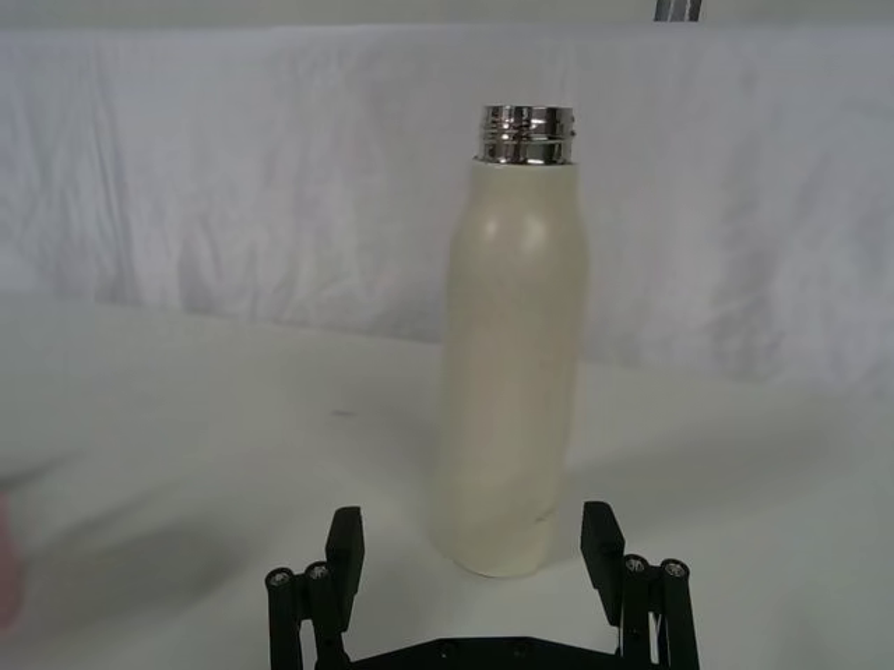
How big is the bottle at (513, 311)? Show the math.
Physical size ≈ 23.0 cm
Opposite edges: (489, 575), (533, 106)
Size in the image = √((533 − 489)² + (575 − 106)²) = 471 px
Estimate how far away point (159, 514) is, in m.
0.33
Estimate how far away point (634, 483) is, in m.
0.37
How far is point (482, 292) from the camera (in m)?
0.24
